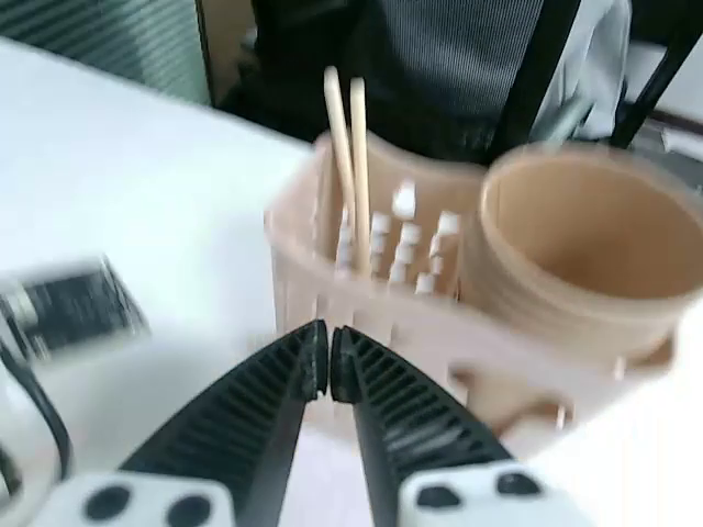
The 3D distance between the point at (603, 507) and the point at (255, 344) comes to 232 mm.
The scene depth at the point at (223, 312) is 364 mm.
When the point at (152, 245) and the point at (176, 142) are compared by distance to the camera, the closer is the point at (152, 245).
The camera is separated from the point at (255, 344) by 347 mm.
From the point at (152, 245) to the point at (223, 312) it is 92 mm.
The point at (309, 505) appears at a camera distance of 269 mm.
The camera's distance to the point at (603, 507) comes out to 280 mm.
